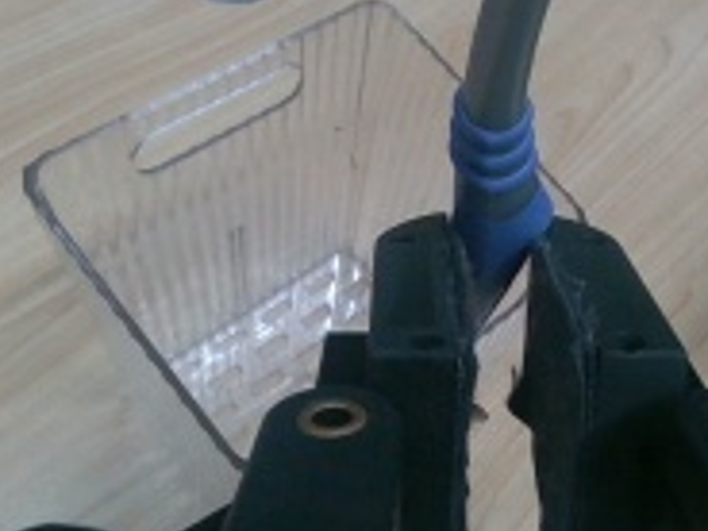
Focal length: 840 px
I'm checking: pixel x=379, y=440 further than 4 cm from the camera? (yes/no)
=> Yes
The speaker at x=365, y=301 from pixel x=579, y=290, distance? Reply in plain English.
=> The camera can't see the speaker from here.
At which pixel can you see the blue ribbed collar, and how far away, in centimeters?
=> x=502, y=163, 9.6 cm
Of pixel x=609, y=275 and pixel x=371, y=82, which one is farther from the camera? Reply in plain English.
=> Of pixel x=371, y=82 and pixel x=609, y=275, the more remote from the camera is pixel x=371, y=82.
